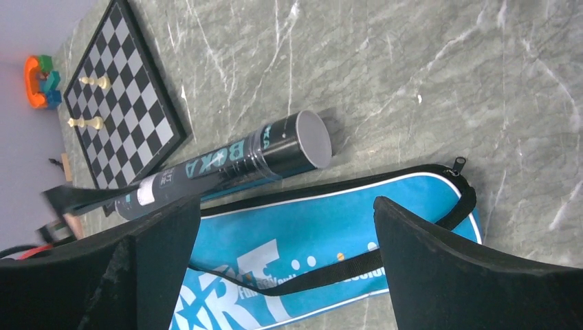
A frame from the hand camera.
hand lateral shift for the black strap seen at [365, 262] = Right 3 inches.
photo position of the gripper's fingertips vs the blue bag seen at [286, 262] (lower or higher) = Higher.
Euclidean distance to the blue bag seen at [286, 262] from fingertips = 9 inches.
